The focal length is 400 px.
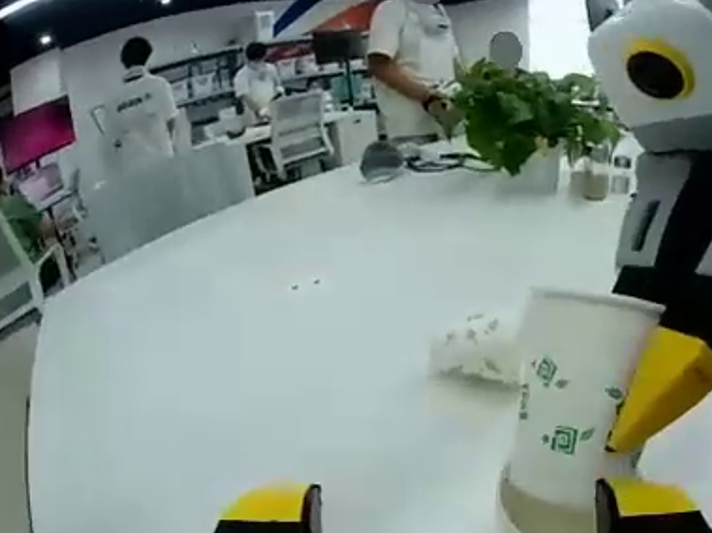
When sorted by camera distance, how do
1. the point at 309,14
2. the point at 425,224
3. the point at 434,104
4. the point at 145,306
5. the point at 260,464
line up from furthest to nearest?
the point at 309,14
the point at 434,104
the point at 425,224
the point at 145,306
the point at 260,464

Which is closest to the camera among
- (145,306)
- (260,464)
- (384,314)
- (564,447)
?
(564,447)

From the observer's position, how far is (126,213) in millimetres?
909

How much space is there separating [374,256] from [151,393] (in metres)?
0.393

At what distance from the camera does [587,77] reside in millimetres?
674

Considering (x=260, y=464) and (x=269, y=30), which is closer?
(x=260, y=464)

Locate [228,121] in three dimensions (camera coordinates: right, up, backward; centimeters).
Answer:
(-157.1, 169.4, -430.7)

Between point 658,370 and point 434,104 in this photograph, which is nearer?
point 658,370

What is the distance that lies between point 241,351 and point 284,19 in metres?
5.951

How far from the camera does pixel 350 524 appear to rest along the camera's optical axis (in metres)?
0.249

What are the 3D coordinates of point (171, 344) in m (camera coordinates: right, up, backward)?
(-0.264, -0.100, -0.510)

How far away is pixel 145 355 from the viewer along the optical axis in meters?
0.498

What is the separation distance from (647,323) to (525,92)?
2.419 feet

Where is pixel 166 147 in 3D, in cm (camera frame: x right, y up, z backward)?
(-110.8, 67.5, -200.7)

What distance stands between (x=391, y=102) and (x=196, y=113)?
3.811m

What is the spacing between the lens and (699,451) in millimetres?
209

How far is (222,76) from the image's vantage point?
14.952ft

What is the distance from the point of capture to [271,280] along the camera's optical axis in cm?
62.3

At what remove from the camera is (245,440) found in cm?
34.2

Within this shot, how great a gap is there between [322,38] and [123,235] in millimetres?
3487

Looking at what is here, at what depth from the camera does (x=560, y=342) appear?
125mm

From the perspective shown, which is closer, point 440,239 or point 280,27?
point 440,239

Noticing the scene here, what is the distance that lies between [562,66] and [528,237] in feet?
18.691
